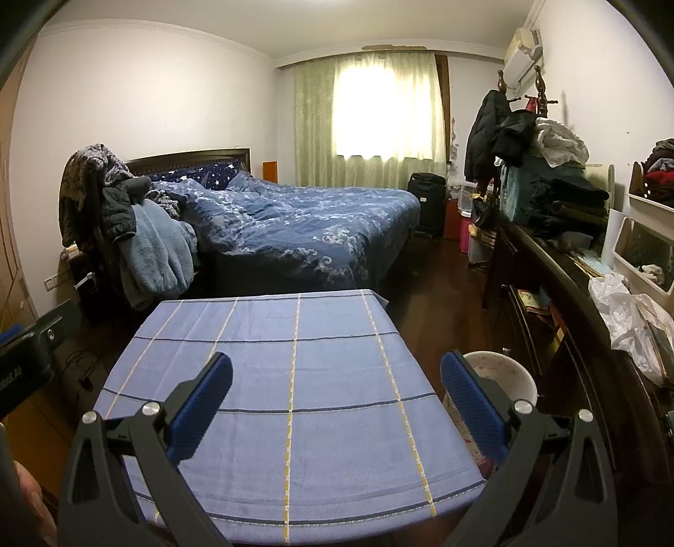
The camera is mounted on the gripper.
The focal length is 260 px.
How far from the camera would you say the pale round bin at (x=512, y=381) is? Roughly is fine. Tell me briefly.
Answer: The depth is 19 inches.
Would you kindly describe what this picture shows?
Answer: The picture shows a bedroom seen past the jaws of a gripper, with a cloth-covered surface in front, a bed with patterned blue bedding, a curtained window, and dark wooden furniture with clothes and other items piled on it.
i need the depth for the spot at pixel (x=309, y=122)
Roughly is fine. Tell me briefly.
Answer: Its depth is about 125 inches.
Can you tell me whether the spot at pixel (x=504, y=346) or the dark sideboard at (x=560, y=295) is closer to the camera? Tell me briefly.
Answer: That's the dark sideboard at (x=560, y=295).
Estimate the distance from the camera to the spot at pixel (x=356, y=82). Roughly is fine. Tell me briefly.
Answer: Roughly 107 inches.
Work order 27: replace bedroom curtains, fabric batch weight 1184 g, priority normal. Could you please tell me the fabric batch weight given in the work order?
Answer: 1184 g
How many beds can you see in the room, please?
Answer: There is one bed.
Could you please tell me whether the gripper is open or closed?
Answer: The gripper is open.
